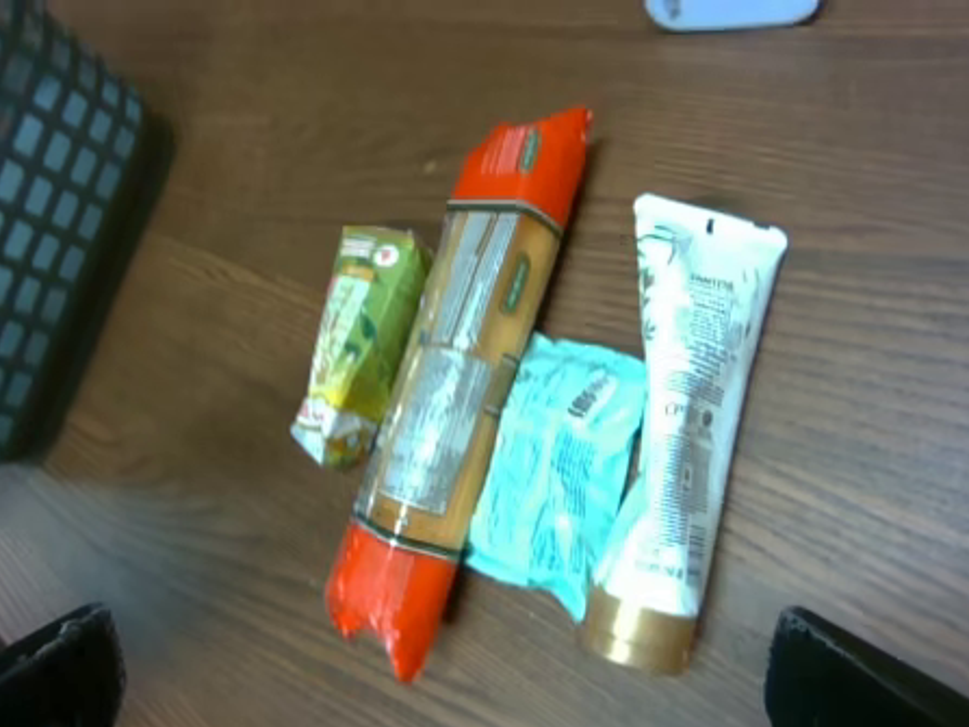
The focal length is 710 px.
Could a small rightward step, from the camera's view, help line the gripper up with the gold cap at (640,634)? yes
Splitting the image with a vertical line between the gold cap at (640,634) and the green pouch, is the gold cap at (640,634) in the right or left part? right
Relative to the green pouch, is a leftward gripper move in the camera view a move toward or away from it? toward
